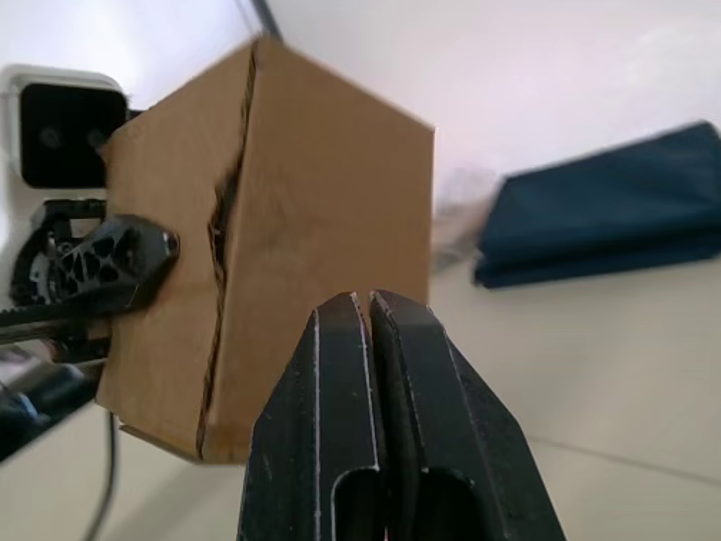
Input: Work out how far point (404, 118) is from point (275, 183).
A: 8 cm B: 12 cm C: 5 cm
Output: C: 5 cm
Input: What depth does the camera see point (275, 183) at?
A: 5 cm B: 12 cm C: 8 cm
Output: B: 12 cm
Input: Between point (331, 153) and point (269, 254), what's the distance, in centimeters? Round it.
Output: 3 cm
